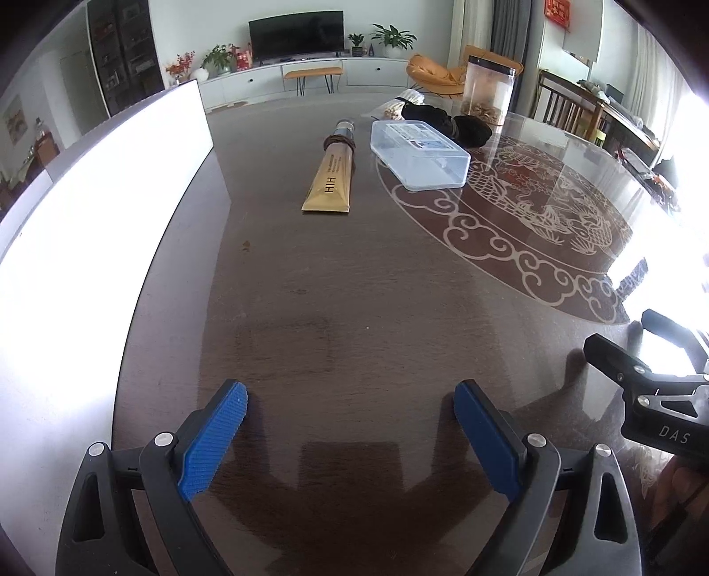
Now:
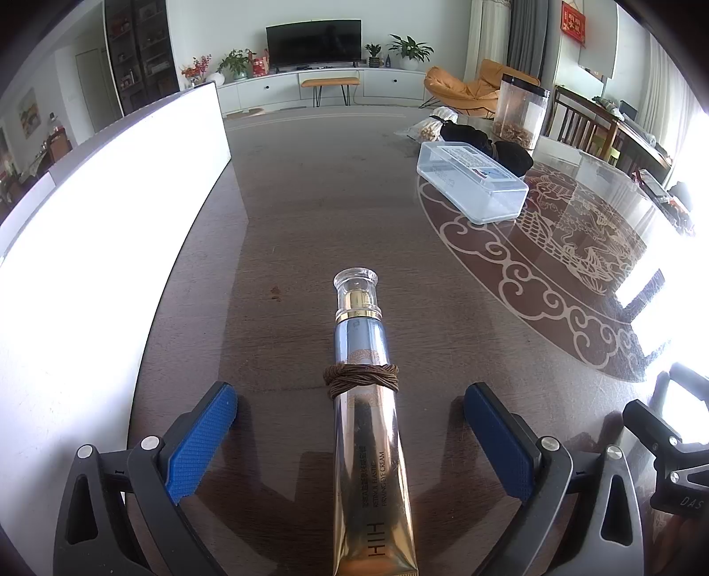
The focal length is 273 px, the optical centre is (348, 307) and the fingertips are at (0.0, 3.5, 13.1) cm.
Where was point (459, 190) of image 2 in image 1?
[397, 161]
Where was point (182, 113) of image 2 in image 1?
[165, 110]
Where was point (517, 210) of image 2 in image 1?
[460, 175]
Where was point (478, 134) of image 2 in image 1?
[438, 112]
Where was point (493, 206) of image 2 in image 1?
[430, 172]
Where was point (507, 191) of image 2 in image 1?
[444, 158]
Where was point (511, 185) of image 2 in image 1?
[450, 153]
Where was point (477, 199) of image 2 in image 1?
[411, 167]
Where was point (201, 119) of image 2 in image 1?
[183, 116]
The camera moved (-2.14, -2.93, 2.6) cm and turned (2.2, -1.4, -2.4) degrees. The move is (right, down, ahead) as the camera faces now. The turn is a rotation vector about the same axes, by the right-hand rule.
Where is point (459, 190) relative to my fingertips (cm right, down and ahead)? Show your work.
Match in image 1: (397, 161)
Lens distortion: too large to triangulate
Estimated depth ≈ 18.8 cm
Right of the camera ≈ 8.7 cm
Down from the camera ≈ -9.2 cm
From the fingertips = (right, down, depth) - fingertips = (8.7, -9.2, 18.8) - (0.0, 3.5, 13.1) = (8.7, -12.7, 5.7) cm
Between the fingers? no
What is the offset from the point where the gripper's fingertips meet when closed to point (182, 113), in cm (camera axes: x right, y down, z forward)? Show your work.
Match in image 1: (165, 110)
Lens distortion: too large to triangulate
Estimated depth ≈ 14.5 cm
Right of the camera ≈ -13.2 cm
Down from the camera ≈ -15.5 cm
From the fingertips = (right, down, depth) - fingertips = (-13.2, -15.5, 14.5) - (0.0, 3.5, 13.1) = (-13.2, -19.0, 1.4) cm
Between the fingers? no
